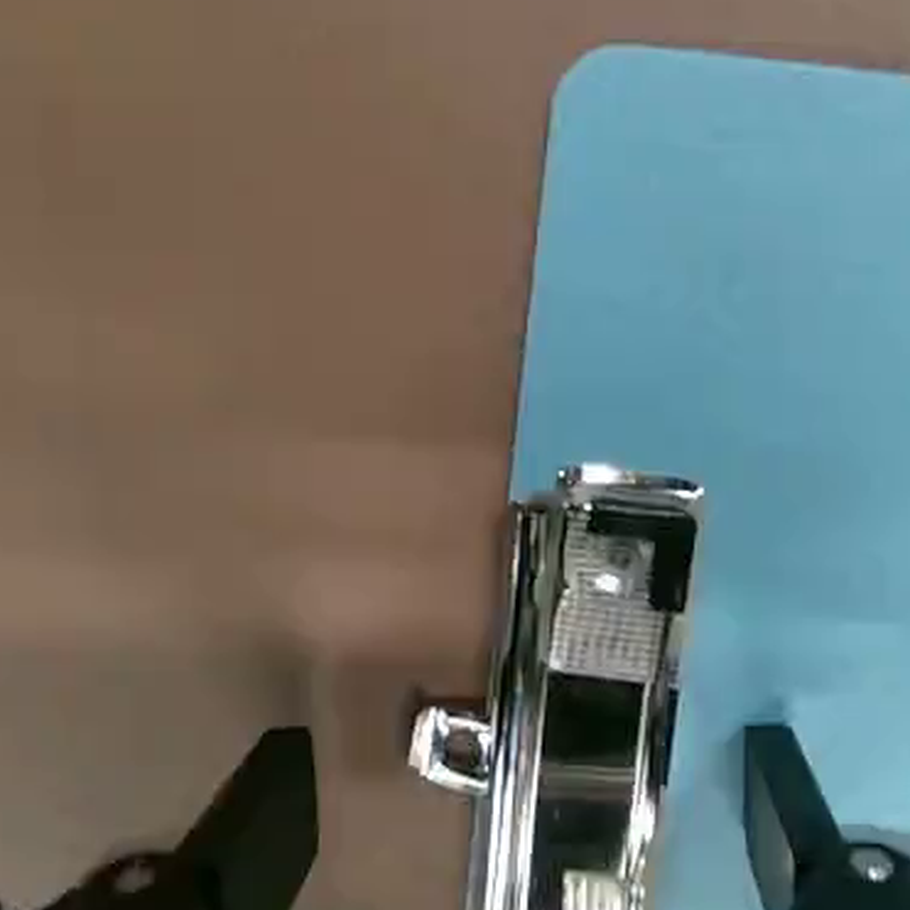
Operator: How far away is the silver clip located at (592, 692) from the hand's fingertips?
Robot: 2.2 cm
